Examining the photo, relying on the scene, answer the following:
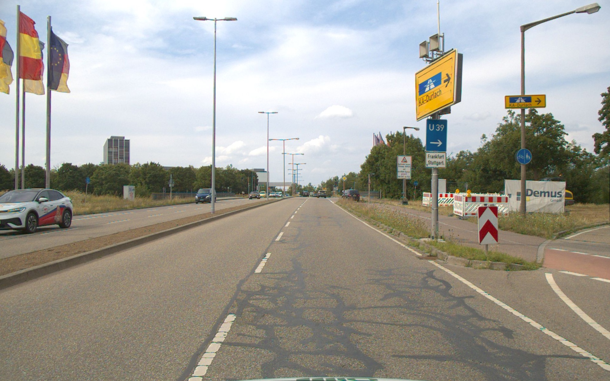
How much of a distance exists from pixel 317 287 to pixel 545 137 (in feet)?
169

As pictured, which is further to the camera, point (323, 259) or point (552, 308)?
point (323, 259)

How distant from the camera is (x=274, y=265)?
1012 cm

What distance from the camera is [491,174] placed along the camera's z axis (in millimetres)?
65927

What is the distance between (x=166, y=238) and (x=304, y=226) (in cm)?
723

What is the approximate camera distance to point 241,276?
8.91 metres

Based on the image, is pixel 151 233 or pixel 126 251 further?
pixel 151 233

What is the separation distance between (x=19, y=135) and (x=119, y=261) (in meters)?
51.0

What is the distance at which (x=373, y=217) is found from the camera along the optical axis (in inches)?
1001

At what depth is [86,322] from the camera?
5.75 m

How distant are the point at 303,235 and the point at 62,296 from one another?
10.0 meters

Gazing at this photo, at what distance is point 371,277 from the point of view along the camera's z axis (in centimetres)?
892

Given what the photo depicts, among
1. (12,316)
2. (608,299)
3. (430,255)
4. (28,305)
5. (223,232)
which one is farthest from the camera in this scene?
(223,232)

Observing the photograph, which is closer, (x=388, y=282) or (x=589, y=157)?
(x=388, y=282)

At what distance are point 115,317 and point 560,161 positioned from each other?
57547 mm

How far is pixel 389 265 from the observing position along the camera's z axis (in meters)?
10.3

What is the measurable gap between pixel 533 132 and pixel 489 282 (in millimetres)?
52220

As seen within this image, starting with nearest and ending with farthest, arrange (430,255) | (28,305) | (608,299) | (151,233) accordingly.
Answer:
(28,305) < (608,299) < (430,255) < (151,233)

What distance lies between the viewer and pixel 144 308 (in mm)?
6383

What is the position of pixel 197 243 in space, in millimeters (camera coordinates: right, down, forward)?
(-3092, 1461, 14116)

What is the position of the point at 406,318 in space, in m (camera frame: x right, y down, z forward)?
(1.15, 1.49, 6.11)

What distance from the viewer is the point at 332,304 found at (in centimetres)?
681

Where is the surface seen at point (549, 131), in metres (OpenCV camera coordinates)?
(25.43, -5.65, 54.54)
